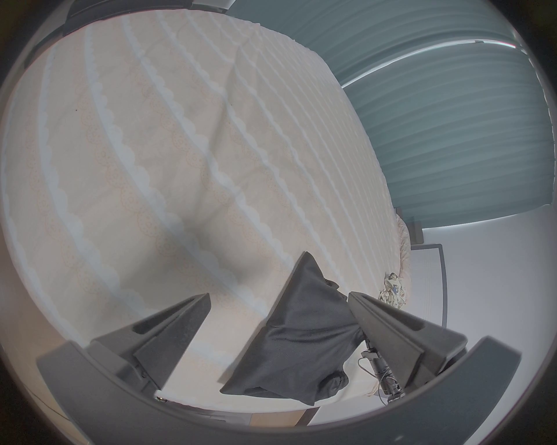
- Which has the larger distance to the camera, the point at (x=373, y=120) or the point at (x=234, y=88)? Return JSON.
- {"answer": "point at (x=373, y=120)"}
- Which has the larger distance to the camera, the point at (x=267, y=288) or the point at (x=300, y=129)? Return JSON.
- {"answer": "point at (x=300, y=129)"}
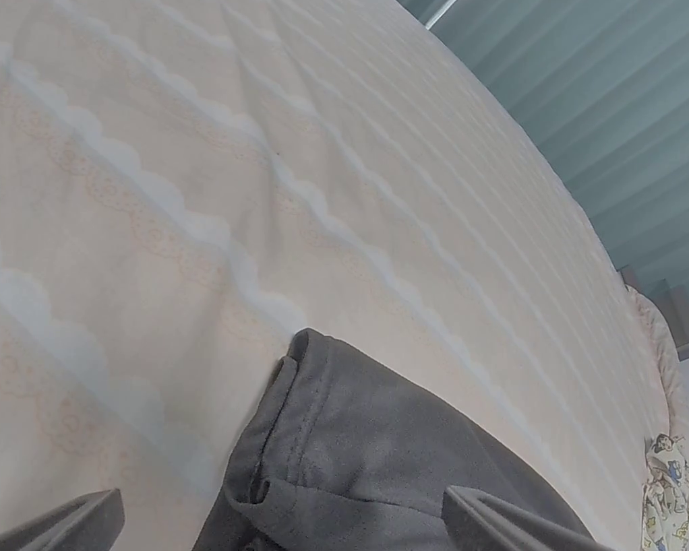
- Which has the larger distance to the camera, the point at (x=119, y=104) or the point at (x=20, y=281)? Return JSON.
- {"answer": "point at (x=119, y=104)"}
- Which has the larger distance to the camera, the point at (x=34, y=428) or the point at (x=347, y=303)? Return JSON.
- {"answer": "point at (x=347, y=303)"}
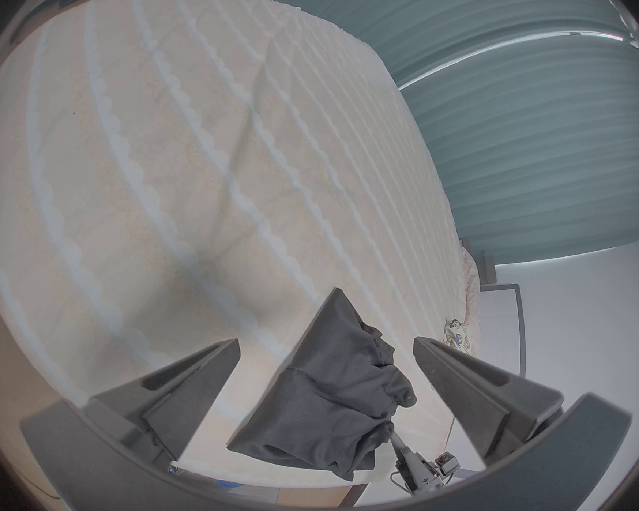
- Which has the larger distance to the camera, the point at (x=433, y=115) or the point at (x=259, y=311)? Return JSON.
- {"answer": "point at (x=433, y=115)"}
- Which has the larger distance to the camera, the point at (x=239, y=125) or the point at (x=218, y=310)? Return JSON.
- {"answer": "point at (x=239, y=125)"}
